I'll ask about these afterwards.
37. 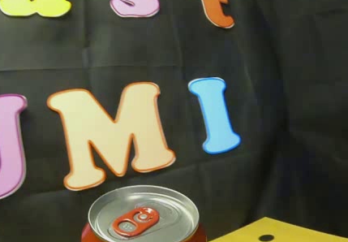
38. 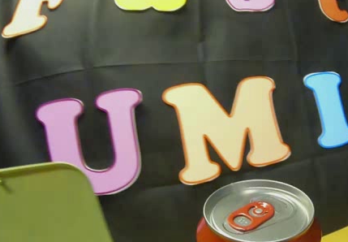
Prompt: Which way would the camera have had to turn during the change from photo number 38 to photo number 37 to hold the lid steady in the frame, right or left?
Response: left

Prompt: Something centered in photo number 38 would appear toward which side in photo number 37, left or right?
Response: left

